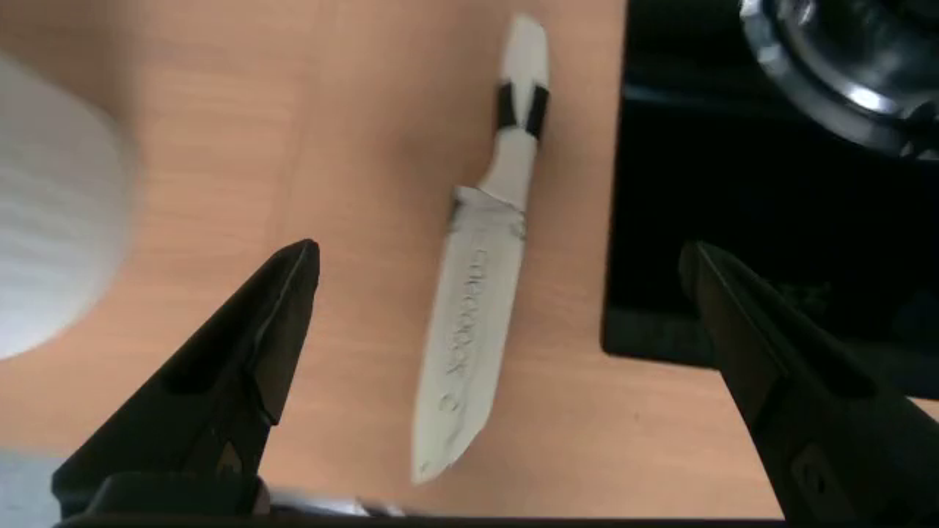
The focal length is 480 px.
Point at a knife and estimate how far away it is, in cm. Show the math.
Location: (467, 332)
Edges: (446, 244), (521, 259)
Size in the image = √((521 − 446)² + (259 − 244)²) = 76 px
Physical size ≈ 4.2 cm
Distance from the camera = focal length × physical size ÷ size in the image = 480 × 4.2 ÷ 76 = 26.5 cm
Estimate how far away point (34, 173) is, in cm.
23.3
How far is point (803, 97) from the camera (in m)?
0.278
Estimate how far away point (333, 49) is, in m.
0.307
